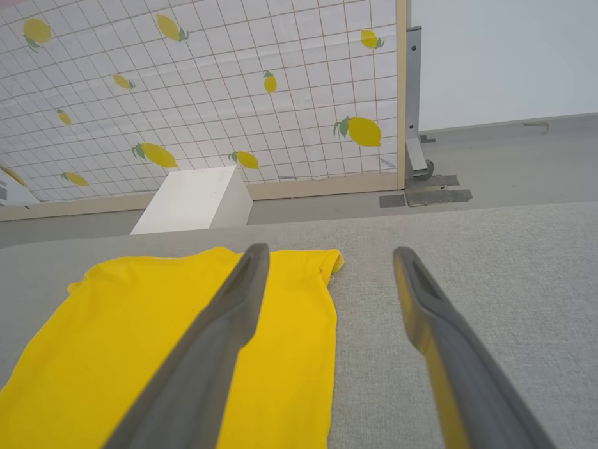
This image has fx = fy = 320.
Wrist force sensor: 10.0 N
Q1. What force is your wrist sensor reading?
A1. 10.0 N

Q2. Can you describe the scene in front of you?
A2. A grey surface has a bright yellow cloth spread over its left part, with a white box-like object just behind the cloth. Farther back stands a wood-edged panel with a grid pattern and lemon prints, with grey floor and a plain white surface to its right. My two gripper fingers reach into view from the bottom.

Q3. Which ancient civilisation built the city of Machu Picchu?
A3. Machu Picchu was built by the Inca.

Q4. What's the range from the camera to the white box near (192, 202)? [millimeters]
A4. 837 mm

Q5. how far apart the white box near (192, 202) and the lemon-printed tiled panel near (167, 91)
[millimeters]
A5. 272 mm

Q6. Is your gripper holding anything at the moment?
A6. No, my gripper fingers are open with nothing held between them.

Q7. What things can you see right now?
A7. I can see a yellow cloth, a white box-like object, a lemon-printed panel with a wooden edge, a metal bracket-like support, a grey surface, the floor and my gripper fingers.

